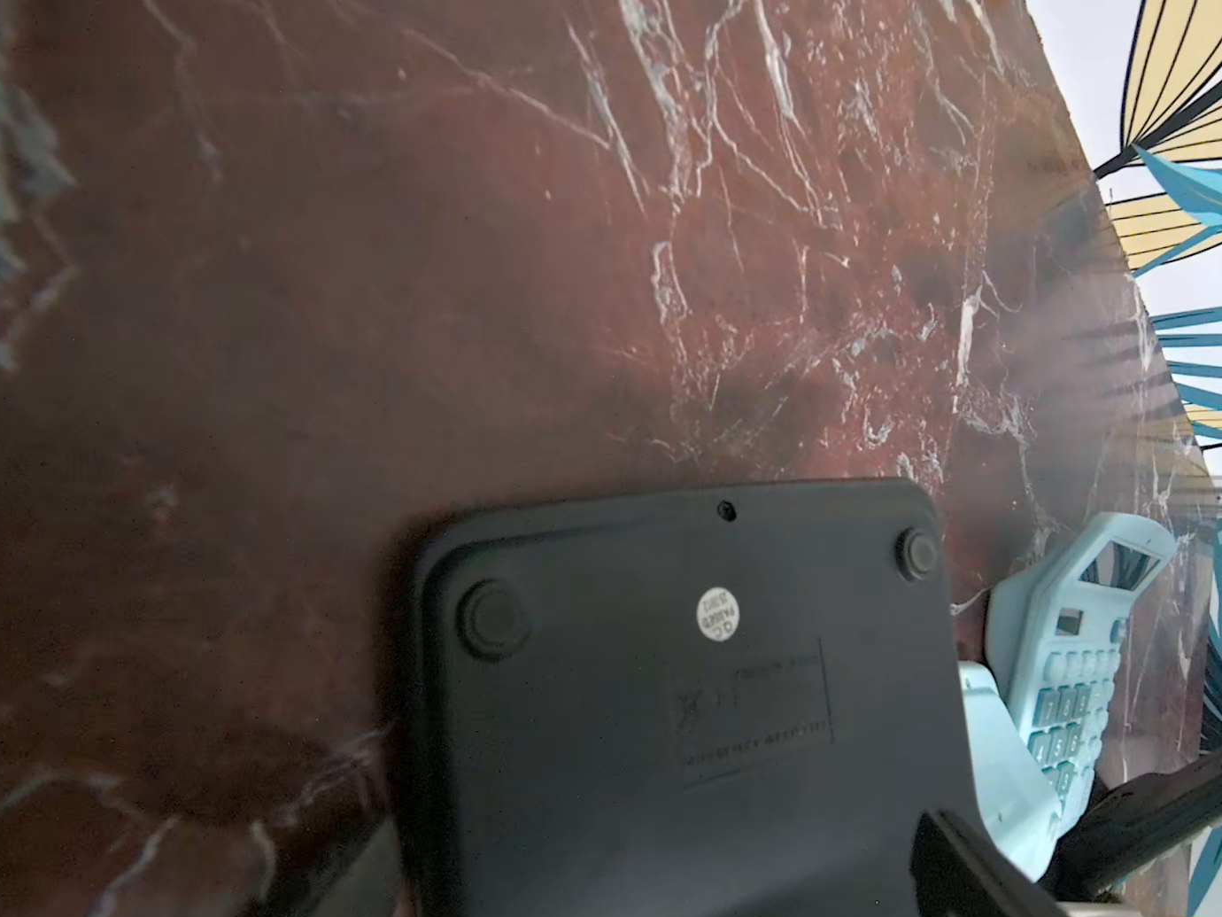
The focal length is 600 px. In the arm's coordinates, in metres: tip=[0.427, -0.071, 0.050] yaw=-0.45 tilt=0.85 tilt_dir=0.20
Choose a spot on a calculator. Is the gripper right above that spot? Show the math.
Calculator: pixel (1059, 608)
Where the gripper would land: (612, 812)
Error right in the picture ≈ 0.213 m
Error up in the picture ≈ 0.011 m
Picture right, in the arm's axes = (cos(yaw), sin(yaw)) = (cos(-0.45), sin(-0.45)) = (0.900, -0.435)
Picture up, in the arm's axes = (-sin(yaw), cos(yaw)) = (0.435, 0.900)
Move = error right × picture right + error up × picture up = 0.213 × (0.900, -0.435) + 0.011 × (0.435, 0.900) = (0.196, -0.083) m
Target = tip + move = (0.427, -0.071) + (0.196, -0.083) = (0.623, -0.154) m
Length of the move = √(0.196² + (-0.083)²) = 0.213 m
Lined up (within 0.02 m)? 0.213 ≥ 0.02, so no
